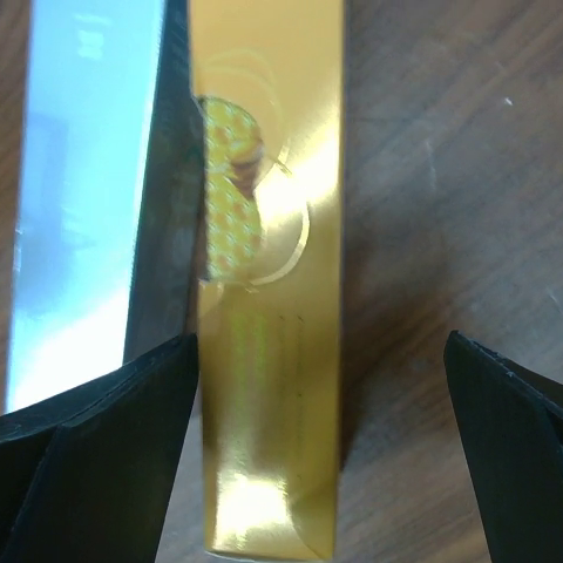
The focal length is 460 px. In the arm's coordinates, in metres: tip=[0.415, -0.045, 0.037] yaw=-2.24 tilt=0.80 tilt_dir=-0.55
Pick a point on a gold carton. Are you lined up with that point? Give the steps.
Gold carton: at (271, 294)
Spot straight below the gripper: (320, 344)
Error right in the picture ≈ -0.010 m
Error up in the picture ≈ 0.018 m
Picture right, in the arm's axes = (cos(yaw), sin(yaw)) = (cos(-2.24), sin(-2.24)) = (-0.620, -0.784)
Picture up, in the arm's axes = (-sin(yaw), cos(yaw)) = (0.784, -0.620)
Move = error right × picture right + error up × picture up = -0.010 × (-0.620, -0.784) + 0.018 × (0.784, -0.620) = (0.020, -0.003) m
Goal = tip + move = (0.415, -0.045) + (0.020, -0.003) = (0.435, -0.048) m
Distance to move = √(0.020² + (-0.003)²) = 0.02022 m
Lined up (within 0.02 m)? 0.02022 ≥ 0.02, so no
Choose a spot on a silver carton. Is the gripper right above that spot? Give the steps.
Silver carton: at (82, 199)
Spot straight below the gripper: (320, 344)
Error right in the picture ≈ -0.065 m
Error up in the picture ≈ 0.044 m
Picture right, in the arm's axes = (cos(yaw), sin(yaw)) = (cos(-2.24), sin(-2.24)) = (-0.620, -0.784)
Picture up, in the arm's axes = (-sin(yaw), cos(yaw)) = (0.784, -0.620)
Move = error right × picture right + error up × picture up = -0.065 × (-0.620, -0.784) + 0.044 × (0.784, -0.620) = (0.075, 0.024) m
Goal = tip + move = (0.415, -0.045) + (0.075, 0.024) = (0.490, -0.021) m
Distance to move = √(0.075² + 0.024²) = 0.079 m
Lined up (within 0.02 m)? 0.079 ≥ 0.02, so no
